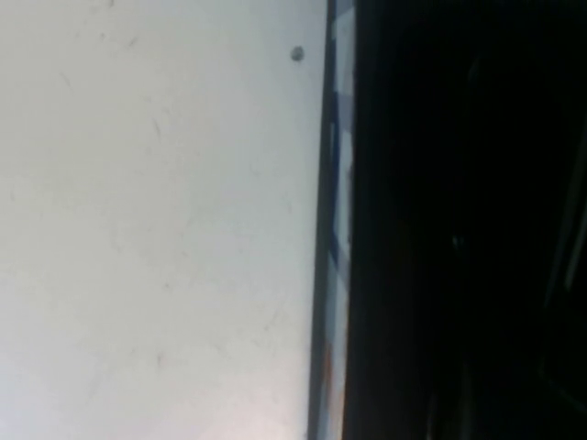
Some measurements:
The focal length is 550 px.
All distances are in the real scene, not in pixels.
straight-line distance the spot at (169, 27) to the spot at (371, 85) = 5 cm
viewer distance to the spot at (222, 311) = 15 cm
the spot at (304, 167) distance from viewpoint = 14 cm
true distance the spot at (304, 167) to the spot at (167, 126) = 4 cm
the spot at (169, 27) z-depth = 13 cm
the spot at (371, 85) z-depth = 12 cm
